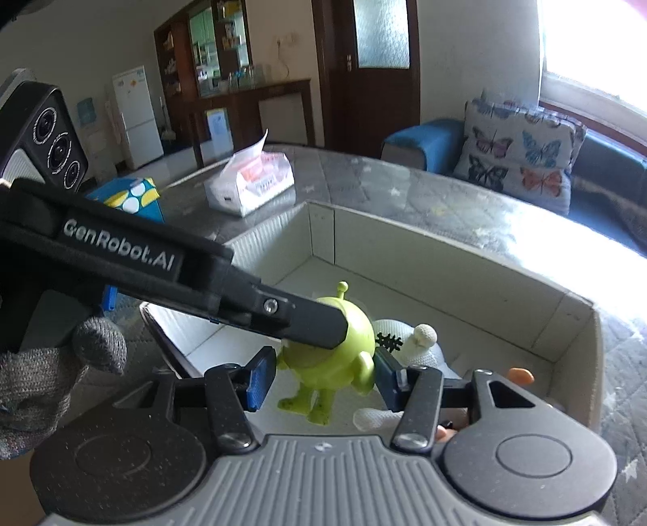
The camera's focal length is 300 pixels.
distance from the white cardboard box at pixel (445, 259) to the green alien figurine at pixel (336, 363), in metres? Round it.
0.14
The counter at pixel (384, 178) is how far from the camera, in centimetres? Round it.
49
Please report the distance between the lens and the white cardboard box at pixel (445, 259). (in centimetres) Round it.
22
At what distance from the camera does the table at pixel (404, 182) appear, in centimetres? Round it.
47
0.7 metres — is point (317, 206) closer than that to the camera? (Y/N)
Y.
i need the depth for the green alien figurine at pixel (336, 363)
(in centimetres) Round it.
12
